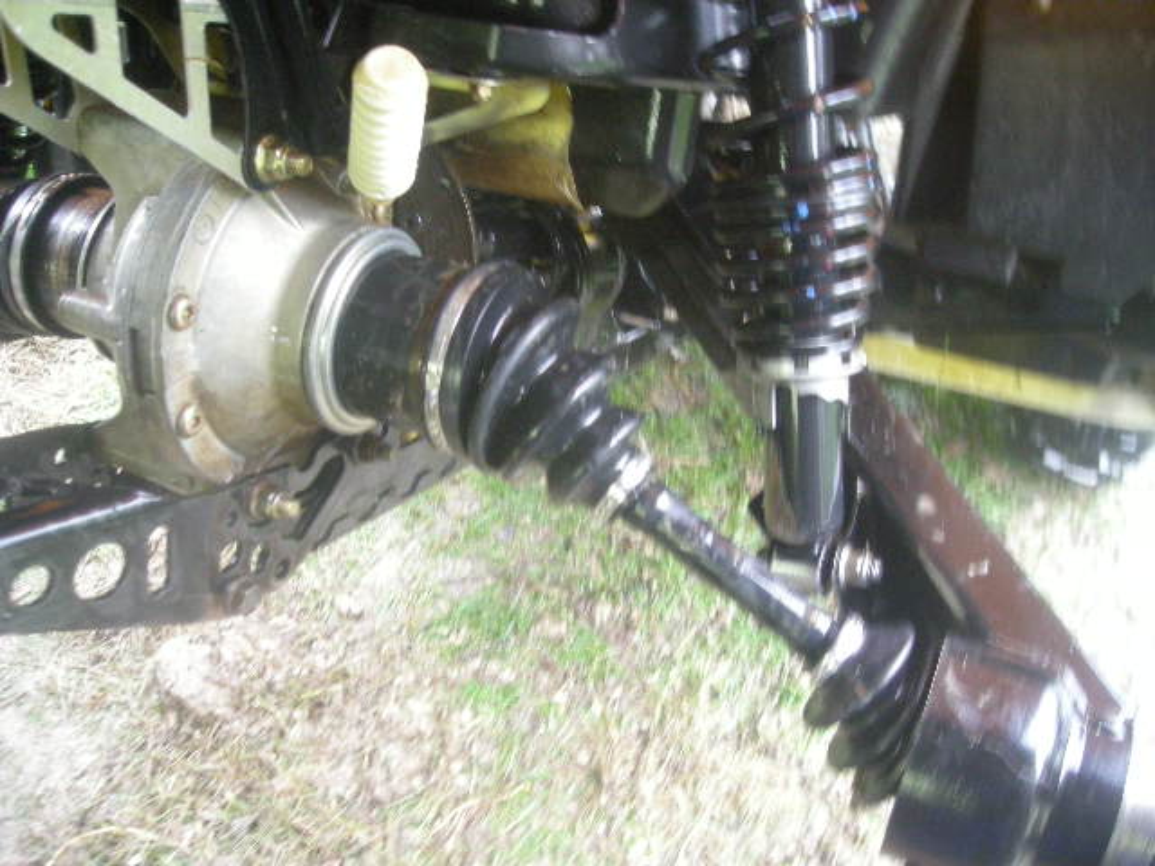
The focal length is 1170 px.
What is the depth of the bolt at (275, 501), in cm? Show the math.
Opposite edges: (250, 499), (302, 512)
Real size ≈ 2.8 cm
Size in pixels = √((302 − 250)² + (512 − 499)²) = 54 px
Distance from the camera = focal length × real size / size in pixels = 1170 × 2.8 / 54 = 60.7 cm
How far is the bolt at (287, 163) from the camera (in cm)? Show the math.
Opposite edges: (253, 161), (314, 161)
Real size ≈ 2.9 cm
Size in pixels = 314 − 253 = 61 px
Distance from the camera = focal length × real size / size in pixels = 1170 × 2.9 / 61 = 55.6 cm
